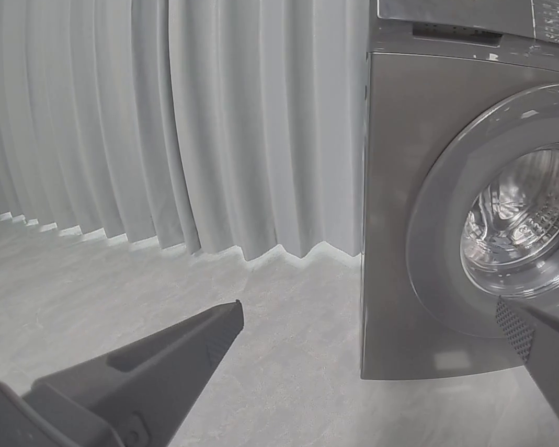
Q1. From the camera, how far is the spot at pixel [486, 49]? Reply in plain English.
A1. Looks like 22.2 cm.

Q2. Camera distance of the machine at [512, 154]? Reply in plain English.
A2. Estimated at 26.1 cm.

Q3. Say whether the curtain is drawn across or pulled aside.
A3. Drawn across

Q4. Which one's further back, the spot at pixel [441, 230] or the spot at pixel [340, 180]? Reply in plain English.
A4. It would be the spot at pixel [340, 180].

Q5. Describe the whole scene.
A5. A grey front-loading washing machine stands on the right, on a pale floor. A long pleated curtain hangs behind it and to the left, and two dark gripper fingers reach in from the lower corners.

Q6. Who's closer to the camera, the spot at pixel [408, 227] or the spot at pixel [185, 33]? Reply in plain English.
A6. The spot at pixel [408, 227] is nearer.

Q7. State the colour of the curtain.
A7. The curtain is light grey.

